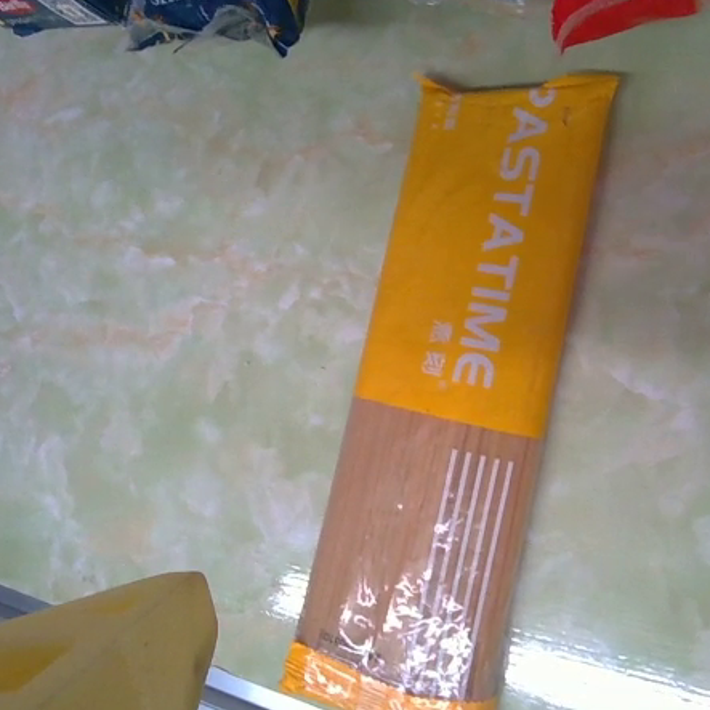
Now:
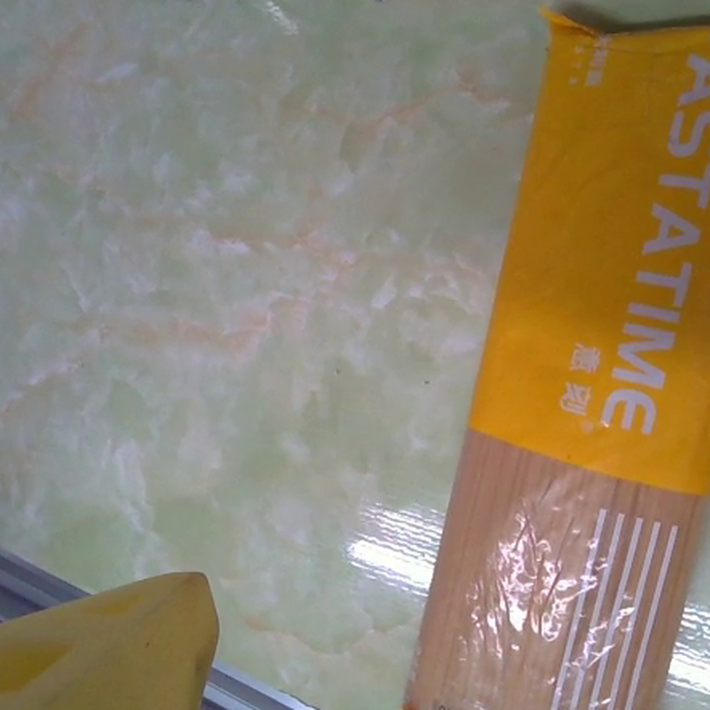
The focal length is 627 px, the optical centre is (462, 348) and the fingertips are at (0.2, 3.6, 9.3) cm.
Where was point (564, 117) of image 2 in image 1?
[428, 152]
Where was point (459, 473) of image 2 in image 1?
[345, 435]
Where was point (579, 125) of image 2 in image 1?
[438, 158]
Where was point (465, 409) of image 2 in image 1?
[352, 386]
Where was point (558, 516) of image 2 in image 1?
[421, 458]
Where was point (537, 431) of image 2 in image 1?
[405, 392]
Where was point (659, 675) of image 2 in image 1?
[504, 586]
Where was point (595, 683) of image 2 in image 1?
[451, 593]
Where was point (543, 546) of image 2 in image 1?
[409, 483]
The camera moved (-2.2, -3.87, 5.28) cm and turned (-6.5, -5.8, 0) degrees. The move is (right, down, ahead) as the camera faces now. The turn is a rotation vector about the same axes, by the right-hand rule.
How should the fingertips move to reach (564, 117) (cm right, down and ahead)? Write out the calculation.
In image 1: (428, 152)
Lens distortion: small
Without the rotation = (428, 152) rotated by (6.5, 5.8, 0) degrees = (491, 71)
Parallax in x = 491 − 564 = -73 px
Pixels from centre = 491 − 462 = 29 px
Depth = (focal length × move right − pixels from centre × move ahead) / parallax = (627 × (-2.2) − 29 × 5.28) / (-73) = (-1379.4 − 153.12) / (-73) = -1532.52 / (-73) = 21.0 cm
Right of the camera = (x − centre x) × depth / focal length = (564 − 462) × 21.0 / 627 = 3.4 cm
Down from the camera = (y − centre y) × depth / focal length = (117 − 348) × 21.0 / 627 = -7.7 cm
From the fingertips = (right, down, depth) − fingertips = (3.4, -7.7, 21.0) − (0.2, 3.6, 9.3) = (3.2, -11.3, 11.7) cm
Between the fingers? no
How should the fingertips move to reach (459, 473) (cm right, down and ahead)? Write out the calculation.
In image 1: (345, 435)
Lens distortion: small
Without the rotation = (345, 435) rotated by (6.5, 5.8, 0) degrees = (411, 363)
Parallax in y = 363 − 473 = -110 px
Pixels from centre = 363 − 348 = 15 px
Depth = (focal length × move down − pixels from centre × move ahead) / parallax = (627 × (-3.87) − 15 × 5.28) / (-110) = (-2426.49 − 79.2) / (-110) = -2505.69 / (-110) = 22.8 cm
Right of the camera = (x − centre x) × depth / focal length = (459 − 462) × 22.8 / 627 = -0.1 cm
Down from the camera = (y − centre y) × depth / focal length = (473 − 348) × 22.8 / 627 = 4.5 cm
From the fingertips = (right, down, depth) − fingertips = (-0.1, 4.5, 22.8) − (0.2, 3.6, 9.3) = (-0.3, 0.9, 13.5) cm
Between the fingers? no
